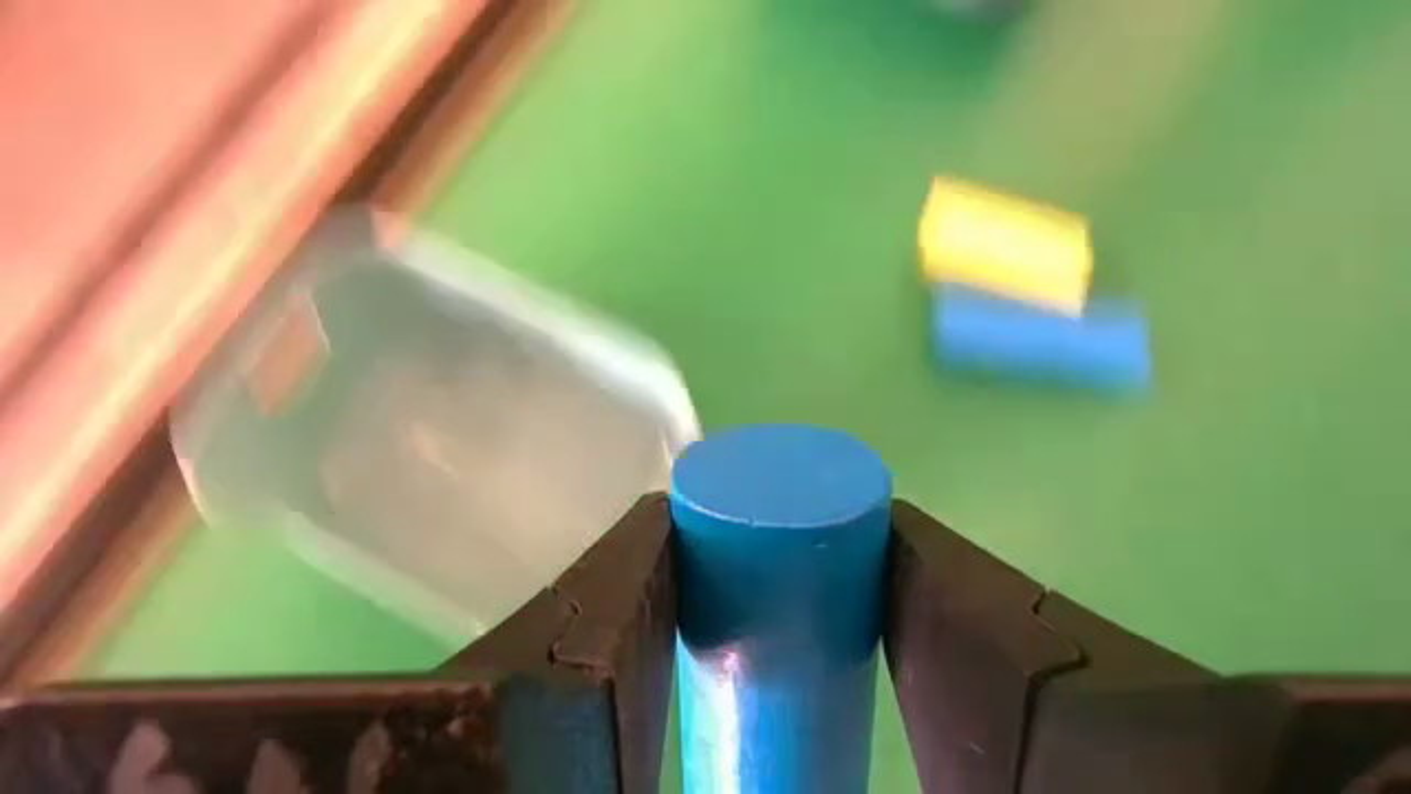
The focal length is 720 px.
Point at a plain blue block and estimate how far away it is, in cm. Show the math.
Pixel: (1002, 338)
Edges: (933, 329), (1148, 347)
Span in pixels = sqrt((1148 - 933)**2 + (347 - 329)**2) = 216 px
Physical span ~ 7.9 cm
Distance = focal length * physical span / span in pixels = 720 * 7.9 / 216 = 26.3 cm
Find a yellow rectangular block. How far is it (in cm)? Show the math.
Pixel: (1006, 245)
Edges: (920, 225), (1089, 264)
Span in pixels = sqrt((1089 - 920)**2 + (264 - 225)**2) = 173 px
Physical span ~ 6.6 cm
Distance = focal length * physical span / span in pixels = 720 * 6.6 / 173 = 27.5 cm
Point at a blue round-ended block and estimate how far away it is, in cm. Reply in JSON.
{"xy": [781, 486], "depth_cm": 8.9}
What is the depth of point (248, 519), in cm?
23.0
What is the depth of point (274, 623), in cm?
26.2
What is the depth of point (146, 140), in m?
0.345
